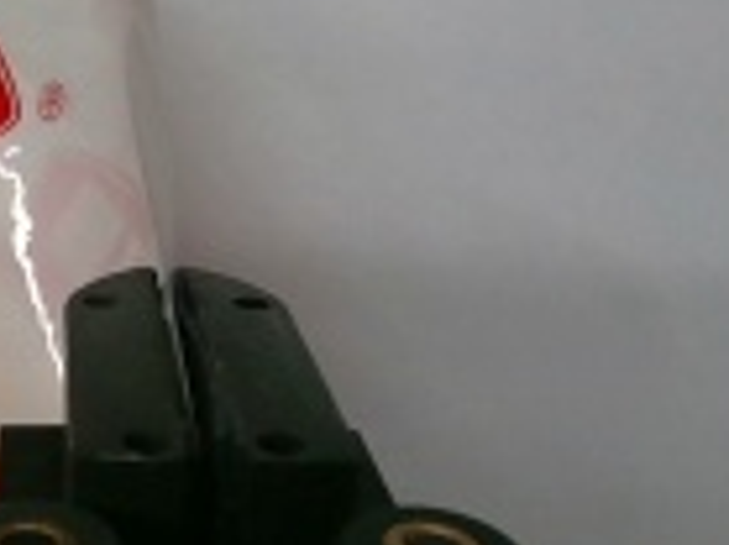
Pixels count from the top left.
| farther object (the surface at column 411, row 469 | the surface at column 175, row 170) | The surface at column 175, row 170. |
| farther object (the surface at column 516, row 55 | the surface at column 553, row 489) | The surface at column 516, row 55. |
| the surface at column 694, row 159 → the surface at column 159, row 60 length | 7.0 cm. |
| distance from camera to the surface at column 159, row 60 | 16.3 cm. |
